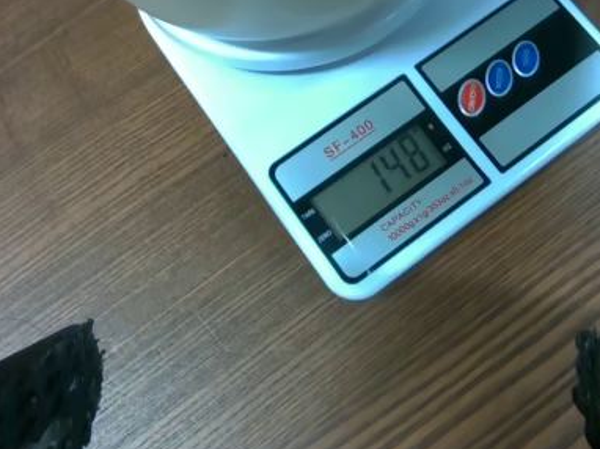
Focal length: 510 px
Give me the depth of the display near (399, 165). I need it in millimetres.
198 millimetres.
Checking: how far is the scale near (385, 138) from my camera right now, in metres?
0.200 metres.
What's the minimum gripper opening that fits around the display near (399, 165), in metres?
0.020 metres.
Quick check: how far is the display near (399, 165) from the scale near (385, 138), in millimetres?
12 millimetres.
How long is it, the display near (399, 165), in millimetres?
51 millimetres.
